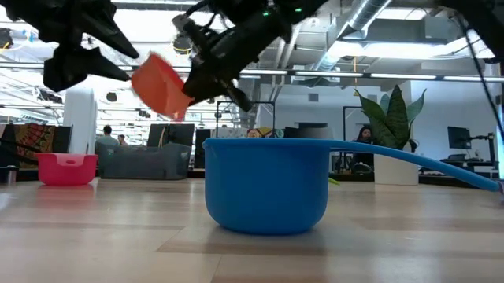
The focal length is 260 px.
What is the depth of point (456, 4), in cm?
40.1
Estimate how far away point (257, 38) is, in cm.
39.0
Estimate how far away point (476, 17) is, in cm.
38.8
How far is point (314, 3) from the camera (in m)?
0.410
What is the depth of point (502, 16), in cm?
36.8
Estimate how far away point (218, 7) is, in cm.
41.0
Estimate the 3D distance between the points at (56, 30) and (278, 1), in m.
0.301
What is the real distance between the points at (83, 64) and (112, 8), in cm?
10.8
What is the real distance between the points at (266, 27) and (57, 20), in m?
0.273
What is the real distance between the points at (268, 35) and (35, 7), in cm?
29.2
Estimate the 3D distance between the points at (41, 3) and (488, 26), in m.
0.595
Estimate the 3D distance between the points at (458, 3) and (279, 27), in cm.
27.8
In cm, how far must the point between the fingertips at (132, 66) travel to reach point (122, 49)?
2.6
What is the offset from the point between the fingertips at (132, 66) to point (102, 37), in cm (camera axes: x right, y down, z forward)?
-1.9, -2.5, -3.5
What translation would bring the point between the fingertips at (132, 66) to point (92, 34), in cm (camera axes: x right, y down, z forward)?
-2.9, -2.7, -3.9
